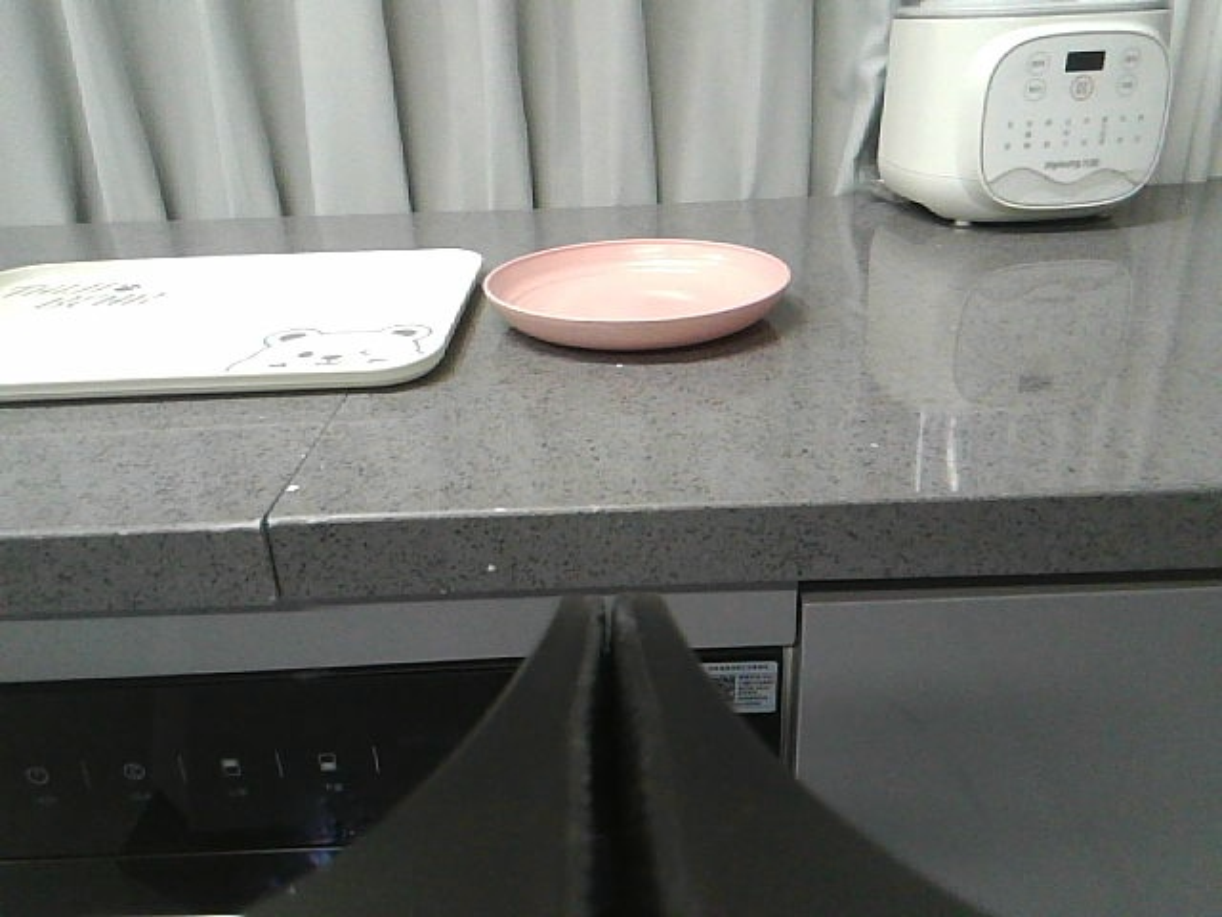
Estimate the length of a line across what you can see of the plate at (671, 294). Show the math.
Real size ≈ 18.9 cm
Edges: (487, 294), (779, 294)
Size in pixels = 779 - 487 = 292 px
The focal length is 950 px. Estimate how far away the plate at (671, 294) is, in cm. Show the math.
Distance from the camera = focal length * real size / size in pixels = 950 * 18.9 / 292 = 61.5 cm
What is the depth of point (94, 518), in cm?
40.7
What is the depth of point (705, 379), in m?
0.524
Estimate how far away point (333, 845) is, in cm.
47.7
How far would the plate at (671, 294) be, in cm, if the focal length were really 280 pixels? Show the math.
Distance from the camera = focal length * real size / size in pixels = 280 * 18.9 / 292 = 18.1 cm
